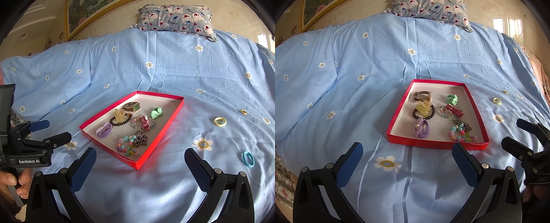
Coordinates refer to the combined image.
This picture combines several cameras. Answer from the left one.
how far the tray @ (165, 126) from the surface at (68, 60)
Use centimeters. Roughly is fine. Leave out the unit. 98
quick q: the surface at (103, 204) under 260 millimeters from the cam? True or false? true
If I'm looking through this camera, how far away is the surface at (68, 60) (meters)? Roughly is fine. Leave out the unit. 0.68
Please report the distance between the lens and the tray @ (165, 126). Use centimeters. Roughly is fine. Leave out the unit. 23
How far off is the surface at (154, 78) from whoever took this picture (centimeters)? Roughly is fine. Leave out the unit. 56
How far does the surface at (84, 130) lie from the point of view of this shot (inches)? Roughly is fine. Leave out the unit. 11
